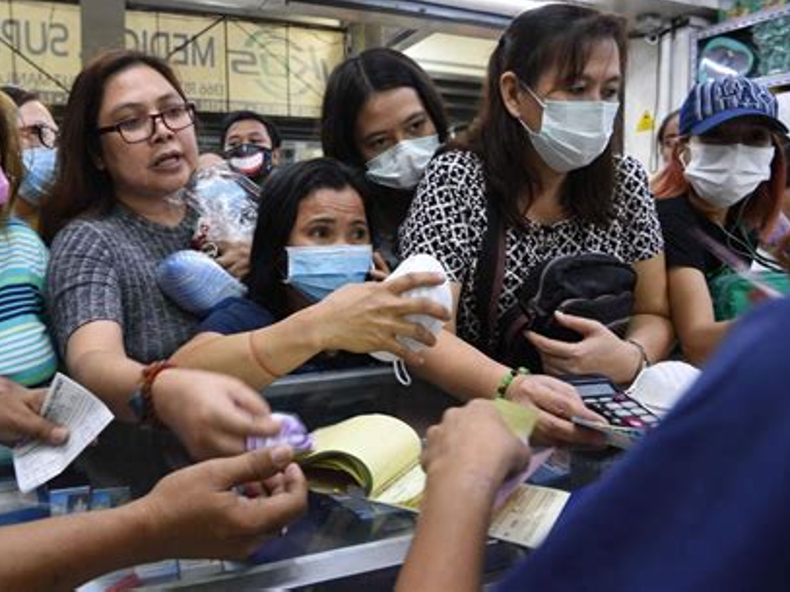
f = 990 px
(1) What is the depth value of the woman wearing eyeglasses seen at (127, 253)?
[A] 1.37 metres [B] 0.91 metres
Solution: [A] 1.37 metres
(2) Roughly how far is the woman wearing baseball cap seen at (719, 202) from the blue baseball cap seen at (726, 105) in the actual scene?
[A] 1.22 metres [B] 0.64 metres [C] 0.17 metres [D] 0.33 metres
Solution: [C] 0.17 metres
(3) Could you estimate how far the white surgical face mask seen at (571, 131) is from the camera?
[A] 0.18 metres [B] 0.35 metres [C] 1.43 metres [D] 0.71 metres
Solution: [C] 1.43 metres
(4) depth check: the blue baseball cap seen at (726, 105) beyond the receipt seen at (66, 416)?
[A] Yes [B] No
Solution: [A] Yes
